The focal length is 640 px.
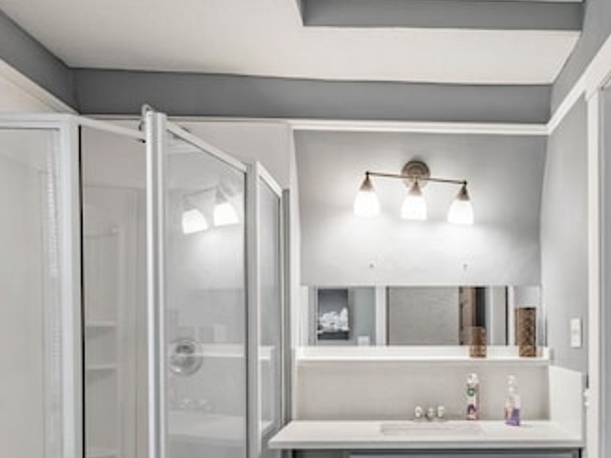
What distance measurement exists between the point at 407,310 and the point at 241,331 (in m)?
0.93

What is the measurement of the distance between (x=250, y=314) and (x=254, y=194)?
0.46 m

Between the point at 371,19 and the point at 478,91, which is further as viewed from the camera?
the point at 478,91

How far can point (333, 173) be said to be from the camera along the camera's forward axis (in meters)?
3.08

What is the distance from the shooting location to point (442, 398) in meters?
2.89

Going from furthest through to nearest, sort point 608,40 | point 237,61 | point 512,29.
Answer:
point 237,61, point 512,29, point 608,40

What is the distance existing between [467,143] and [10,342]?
2.03 metres

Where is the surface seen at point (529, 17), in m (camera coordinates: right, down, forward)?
(0.85, -0.79, 2.44)

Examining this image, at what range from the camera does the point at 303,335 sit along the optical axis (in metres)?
3.06

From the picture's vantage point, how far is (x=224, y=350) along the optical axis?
7.47ft

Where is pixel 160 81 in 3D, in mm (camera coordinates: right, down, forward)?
(-625, -641, 3108)

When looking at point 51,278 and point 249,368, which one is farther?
point 249,368

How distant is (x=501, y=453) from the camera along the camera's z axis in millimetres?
2249

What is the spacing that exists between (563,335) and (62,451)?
6.15ft

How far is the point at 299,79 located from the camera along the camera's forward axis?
306 cm

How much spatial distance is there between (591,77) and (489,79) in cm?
75

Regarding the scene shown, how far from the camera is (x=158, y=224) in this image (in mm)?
1938

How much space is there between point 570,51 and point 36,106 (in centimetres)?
214

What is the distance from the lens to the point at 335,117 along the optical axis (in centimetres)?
303

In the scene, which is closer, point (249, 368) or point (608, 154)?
point (608, 154)

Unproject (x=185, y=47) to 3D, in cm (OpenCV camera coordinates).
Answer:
(-47, -72, 282)

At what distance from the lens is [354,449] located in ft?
7.63

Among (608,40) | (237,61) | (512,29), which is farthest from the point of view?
(237,61)
